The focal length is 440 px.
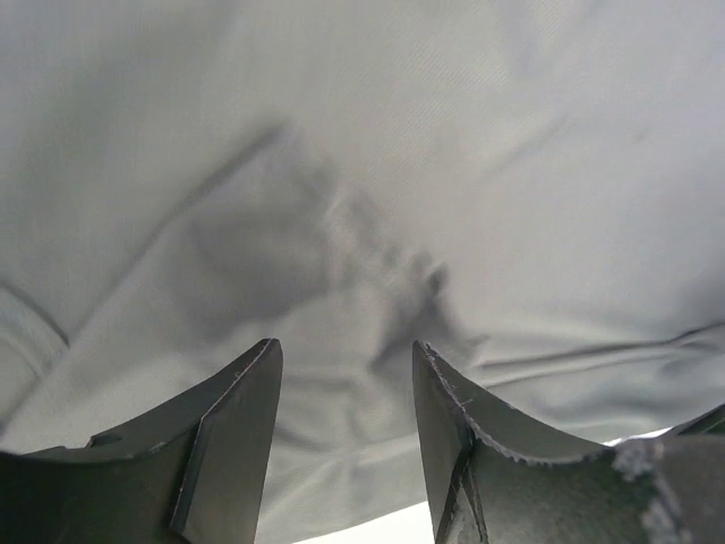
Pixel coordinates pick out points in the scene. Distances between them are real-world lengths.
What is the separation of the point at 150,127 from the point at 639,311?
30.7cm

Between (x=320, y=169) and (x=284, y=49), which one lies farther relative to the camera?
(x=320, y=169)

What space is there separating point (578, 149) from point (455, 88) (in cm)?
7.9

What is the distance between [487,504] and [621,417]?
0.36 m

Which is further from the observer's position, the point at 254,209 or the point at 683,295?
the point at 683,295

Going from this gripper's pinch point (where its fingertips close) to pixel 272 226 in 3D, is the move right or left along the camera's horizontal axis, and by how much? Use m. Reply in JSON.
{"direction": "left", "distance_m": 0.027}

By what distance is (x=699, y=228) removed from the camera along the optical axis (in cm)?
28.7

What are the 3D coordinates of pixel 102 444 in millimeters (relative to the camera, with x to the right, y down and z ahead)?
(-41, 26, 66)

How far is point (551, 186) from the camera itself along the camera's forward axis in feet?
0.70

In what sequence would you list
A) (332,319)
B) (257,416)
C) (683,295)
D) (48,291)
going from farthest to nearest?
(683,295) → (332,319) → (48,291) → (257,416)

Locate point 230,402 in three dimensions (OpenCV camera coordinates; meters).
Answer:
(-0.029, 0.027, 0.092)

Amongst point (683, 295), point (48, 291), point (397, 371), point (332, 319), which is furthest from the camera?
point (683, 295)

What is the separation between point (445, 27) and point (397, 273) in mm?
97

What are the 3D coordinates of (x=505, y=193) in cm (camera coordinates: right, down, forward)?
(6.2, -3.8, 20.2)

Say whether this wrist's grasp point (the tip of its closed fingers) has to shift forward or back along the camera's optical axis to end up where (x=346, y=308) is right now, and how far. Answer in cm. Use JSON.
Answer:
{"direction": "forward", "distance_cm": 4.2}

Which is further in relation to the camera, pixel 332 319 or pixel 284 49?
pixel 332 319

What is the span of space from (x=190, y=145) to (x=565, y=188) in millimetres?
173

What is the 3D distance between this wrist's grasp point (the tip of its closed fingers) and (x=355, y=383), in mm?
68

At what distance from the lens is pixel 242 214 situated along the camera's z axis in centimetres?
15.4

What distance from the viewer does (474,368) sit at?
24.5 centimetres

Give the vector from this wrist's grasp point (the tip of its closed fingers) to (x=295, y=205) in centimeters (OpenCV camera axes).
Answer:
(-1.9, -5.0, 1.3)

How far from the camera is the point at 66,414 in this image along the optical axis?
156 millimetres

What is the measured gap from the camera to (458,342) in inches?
9.09

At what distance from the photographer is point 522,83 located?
182 millimetres

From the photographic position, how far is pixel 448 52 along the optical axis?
16.2cm

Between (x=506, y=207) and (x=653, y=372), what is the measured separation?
239 mm

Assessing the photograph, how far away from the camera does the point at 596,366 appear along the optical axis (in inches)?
11.92
